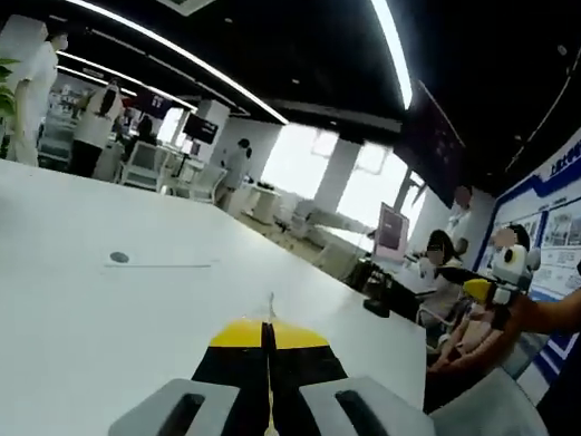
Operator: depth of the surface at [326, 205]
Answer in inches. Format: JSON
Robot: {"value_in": 205.0}
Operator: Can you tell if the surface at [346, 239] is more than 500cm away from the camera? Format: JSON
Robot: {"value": false}
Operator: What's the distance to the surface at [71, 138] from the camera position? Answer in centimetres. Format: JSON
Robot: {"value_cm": 155.2}
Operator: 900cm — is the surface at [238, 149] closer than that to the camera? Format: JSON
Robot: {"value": true}
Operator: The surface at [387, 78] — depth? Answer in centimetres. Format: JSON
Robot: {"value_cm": 256.7}
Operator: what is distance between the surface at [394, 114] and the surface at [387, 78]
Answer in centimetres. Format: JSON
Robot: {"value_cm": 112.7}
